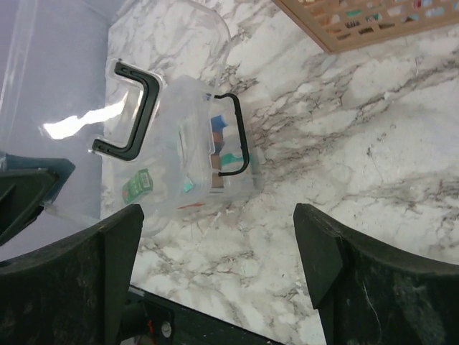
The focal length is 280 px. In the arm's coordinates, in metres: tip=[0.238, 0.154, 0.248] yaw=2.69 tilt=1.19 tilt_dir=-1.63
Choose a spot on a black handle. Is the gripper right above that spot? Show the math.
Black handle: at (128, 152)
Going straight down, the gripper lands at: (362, 211)
Gap right in the picture ~ -0.128 m
Gap up in the picture ~ 0.053 m
Picture right, in the arm's axes = (cos(yaw), sin(yaw)) = (cos(2.69), sin(2.69)) = (-0.900, 0.436)
Picture up, in the arm's axes = (-sin(yaw), cos(yaw)) = (-0.436, -0.900)
Move = gap right * picture right + gap up * picture up = -0.128 * (-0.900, 0.436) + 0.053 * (-0.436, -0.900) = (0.092, -0.104) m
Goal = tip + move = (0.238, 0.154) + (0.092, -0.104) = (0.330, 0.050) m
Length of the move = sqrt(0.092**2 + (-0.104)**2) = 0.139 m
Lined up (within 0.02 m)? 0.139 >= 0.02, so no
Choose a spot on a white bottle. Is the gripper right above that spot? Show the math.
White bottle: at (238, 183)
Going straight down, the gripper lands at: (362, 211)
Gap right in the picture ~ -0.167 m
Gap up in the picture ~ 0.045 m
Picture right, in the arm's axes = (cos(yaw), sin(yaw)) = (cos(2.69), sin(2.69)) = (-0.900, 0.436)
Picture up, in the arm's axes = (-sin(yaw), cos(yaw)) = (-0.436, -0.900)
Move = gap right * picture right + gap up * picture up = -0.167 * (-0.900, 0.436) + 0.045 * (-0.436, -0.900) = (0.131, -0.113) m
Goal = tip + move = (0.238, 0.154) + (0.131, -0.113) = (0.369, 0.041) m
Length of the move = sqrt(0.131**2 + (-0.113)**2) = 0.173 m
Lined up (within 0.02 m)? 0.173 >= 0.02, so no
